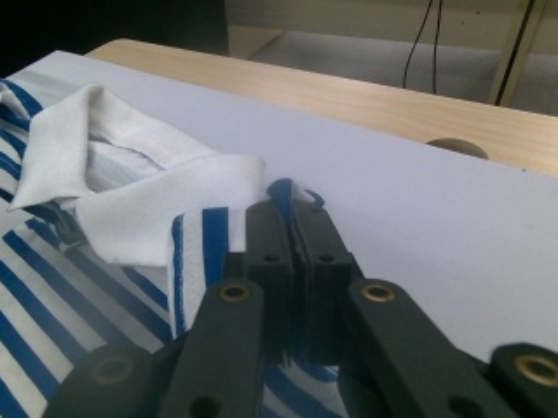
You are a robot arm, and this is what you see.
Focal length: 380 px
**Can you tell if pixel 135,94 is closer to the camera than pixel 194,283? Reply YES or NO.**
NO

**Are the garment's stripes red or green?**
Blue

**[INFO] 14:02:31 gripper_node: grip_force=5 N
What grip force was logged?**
The logged grip force was 5 N.

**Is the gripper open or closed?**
Closed

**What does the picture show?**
A dark gripper pinches part of a blue and white striped garment with a white collar, lying on a white surface on a wooden table.

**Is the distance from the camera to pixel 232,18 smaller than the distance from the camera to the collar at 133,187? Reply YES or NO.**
NO

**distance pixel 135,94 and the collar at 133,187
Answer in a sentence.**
The distance from pixel 135,94 to the collar at 133,187 is 289 millimeters.

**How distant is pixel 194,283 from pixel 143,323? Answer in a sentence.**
A straight line from pixel 143,323 to pixel 194,283 would be 116 millimeters long.

